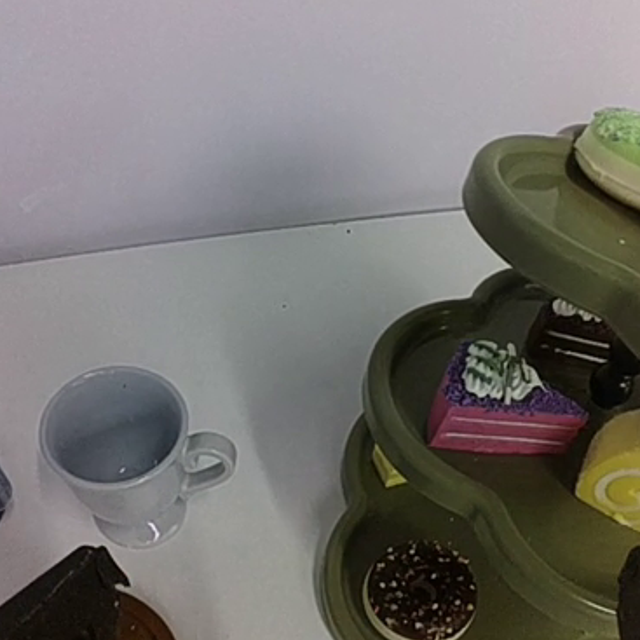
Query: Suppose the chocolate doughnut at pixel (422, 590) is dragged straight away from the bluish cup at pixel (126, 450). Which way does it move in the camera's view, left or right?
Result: right
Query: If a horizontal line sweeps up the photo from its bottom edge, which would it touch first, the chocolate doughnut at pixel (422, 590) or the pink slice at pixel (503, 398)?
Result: the chocolate doughnut
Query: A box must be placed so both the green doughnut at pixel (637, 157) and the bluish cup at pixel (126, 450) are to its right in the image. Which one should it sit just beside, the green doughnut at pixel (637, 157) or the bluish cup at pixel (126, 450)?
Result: the bluish cup
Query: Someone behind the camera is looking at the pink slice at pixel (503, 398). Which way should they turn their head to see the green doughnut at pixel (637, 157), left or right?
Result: right
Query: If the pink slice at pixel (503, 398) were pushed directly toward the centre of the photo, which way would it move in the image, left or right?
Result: left
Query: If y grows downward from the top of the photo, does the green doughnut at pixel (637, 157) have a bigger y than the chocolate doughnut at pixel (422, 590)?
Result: no
